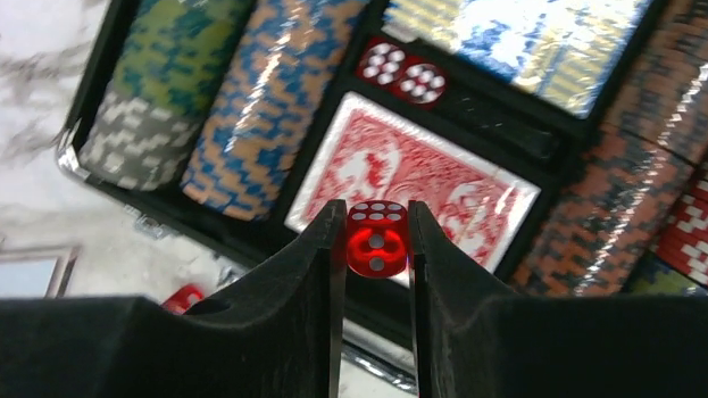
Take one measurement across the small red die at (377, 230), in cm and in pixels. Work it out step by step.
Physical size ≈ 2.2 cm
Edge pixels: (377, 200), (377, 276)
Apparent size = 276 − 200 = 76 px
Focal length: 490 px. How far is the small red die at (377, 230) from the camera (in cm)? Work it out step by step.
Depth = focal length × physical size / apparent size = 490 × 2.2 / 76 = 14.2 cm
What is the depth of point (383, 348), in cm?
24.8
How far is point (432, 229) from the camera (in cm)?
11.7
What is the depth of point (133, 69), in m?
0.190
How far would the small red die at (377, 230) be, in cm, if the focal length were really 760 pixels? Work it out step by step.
Depth = focal length × physical size / apparent size = 760 × 2.2 / 76 = 22.0 cm
